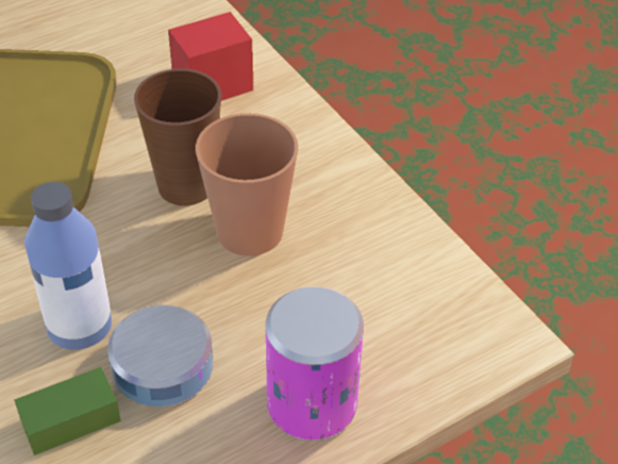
Work out whether pixel [68, 268] or pixel [19, 245] is the more distant one.

pixel [19, 245]

Would you say the tray near [2, 134] sits under 2000mm away from the camera?

yes

Camera distance of the bottle near [67, 269]? Roughly is fine.

866mm

In this picture, how far from the camera is the cup near [177, 138]? Roughly is fine.

982mm

Distance of the can near [313, 362] from camera < 1200mm?

yes

I want to know how far pixel [149, 101] is from the camera. Roughly is fine.

1021mm

I'd like the distance from the camera to pixel [44, 303]. Roughly is fine.

906mm

pixel [56, 302] or pixel [61, 113] nearer to camera

pixel [56, 302]

